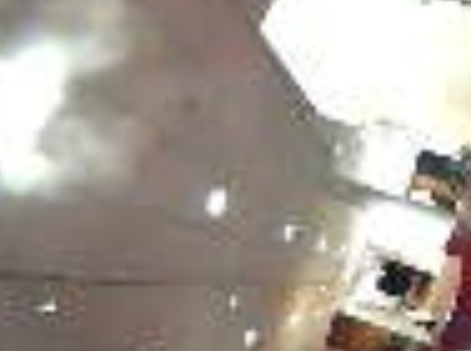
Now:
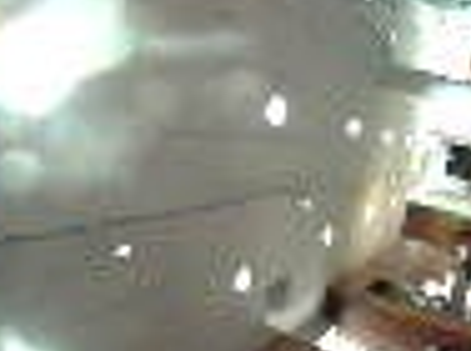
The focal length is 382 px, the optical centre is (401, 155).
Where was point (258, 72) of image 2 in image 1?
[207, 162]
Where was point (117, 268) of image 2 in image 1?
[41, 324]
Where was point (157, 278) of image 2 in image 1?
[76, 345]
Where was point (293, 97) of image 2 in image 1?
[235, 193]
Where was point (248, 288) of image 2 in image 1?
out of view
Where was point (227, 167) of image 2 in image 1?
[161, 250]
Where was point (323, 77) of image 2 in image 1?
[267, 179]
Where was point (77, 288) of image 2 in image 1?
out of view
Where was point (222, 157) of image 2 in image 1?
[158, 239]
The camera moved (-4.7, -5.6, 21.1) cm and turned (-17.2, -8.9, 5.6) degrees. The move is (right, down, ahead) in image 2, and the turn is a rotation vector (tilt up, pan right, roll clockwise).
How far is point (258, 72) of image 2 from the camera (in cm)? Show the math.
Match in image 1: (207, 162)
Lens distortion: too large to triangulate
Estimated depth ≈ 300.1 cm
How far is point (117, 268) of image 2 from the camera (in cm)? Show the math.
Match in image 1: (41, 324)
Lens distortion: too large to triangulate
Estimated depth ≈ 208.2 cm
